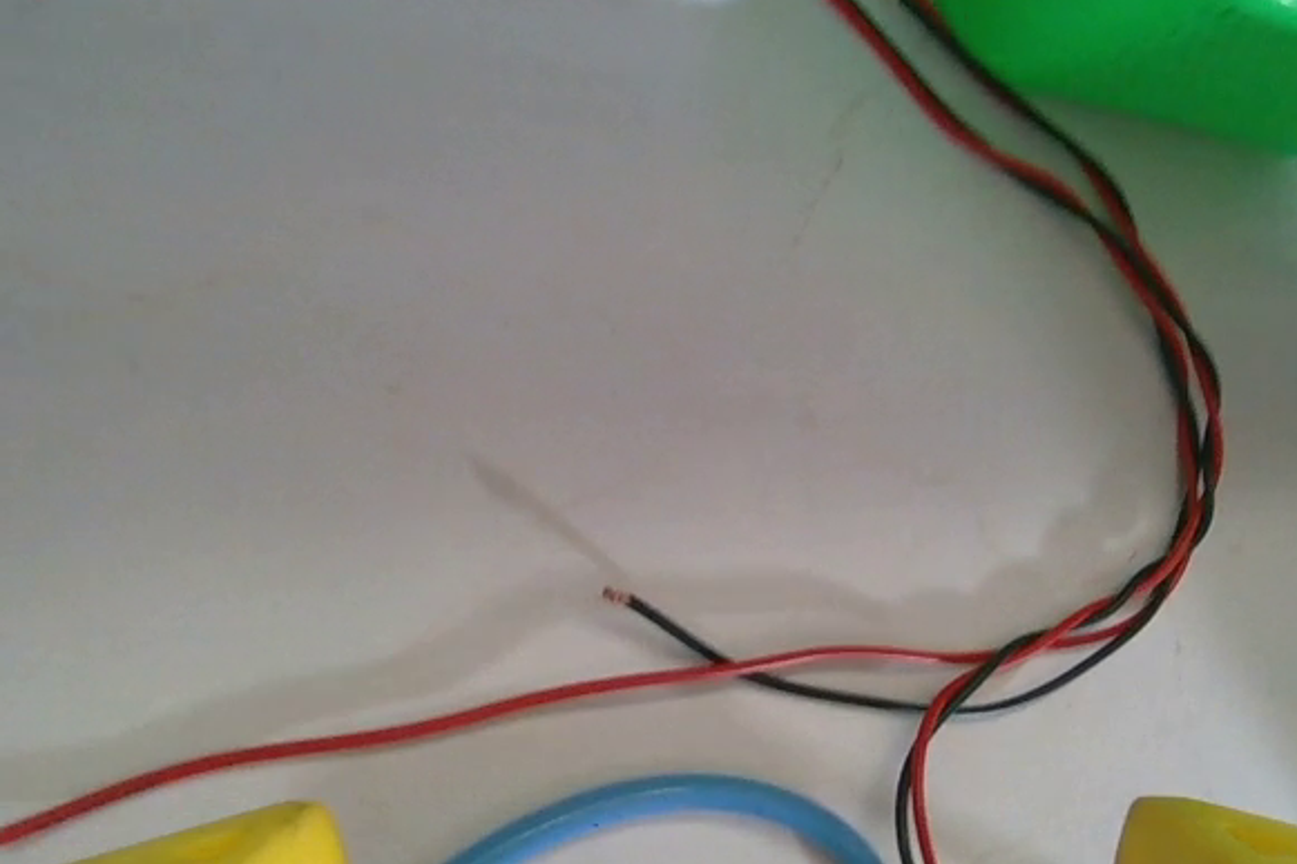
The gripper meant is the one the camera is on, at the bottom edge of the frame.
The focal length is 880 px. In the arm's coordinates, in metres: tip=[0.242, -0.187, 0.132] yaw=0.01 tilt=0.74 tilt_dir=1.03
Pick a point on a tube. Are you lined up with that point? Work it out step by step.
Tube: at (626, 807)
Going straight down, the gripper lands at: (509, 750)
Offset right in the picture ~ 0.027 m
Offset up in the picture ~ -0.013 m
Picture right, in the arm's axes = (cos(yaw), sin(yaw)) = (cos(0.01), sin(0.01)) = (1.000, 0.010)
Picture up, in the arm's axes = (-sin(yaw), cos(yaw)) = (-0.010, 1.000)
Move = offset right * picture right + offset up * picture up = 0.027 * (1.000, 0.010) + (-0.013) * (-0.010, 1.000) = (0.027, -0.013) m
New position = tip + move = (0.242, -0.187) + (0.027, -0.013) = (0.269, -0.200) m
Length of the move = sqrt(0.027**2 + (-0.013)**2) = 0.030 m
Lined up (within 0.02 m)? 0.030 >= 0.02, so no
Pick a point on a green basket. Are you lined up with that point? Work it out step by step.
Green basket: at (1184, 52)
Going straight down, the gripper lands at: (509, 750)
Offset right in the picture ~ 0.160 m
Offset up in the picture ~ 0.177 m
Picture right, in the arm's axes = (cos(yaw), sin(yaw)) = (cos(0.01), sin(0.01)) = (1.000, 0.010)
Picture up, in the arm's axes = (-sin(yaw), cos(yaw)) = (-0.010, 1.000)
Move = offset right * picture right + offset up * picture up = 0.160 * (1.000, 0.010) + 0.177 * (-0.010, 1.000) = (0.158, 0.179) m
New position = tip + move = (0.242, -0.187) + (0.158, 0.179) = (0.400, -0.008) m
Length of the move = sqrt(0.158**2 + 0.179**2) = 0.239 m
Lined up (within 0.02 m)? 0.239 >= 0.02, so no
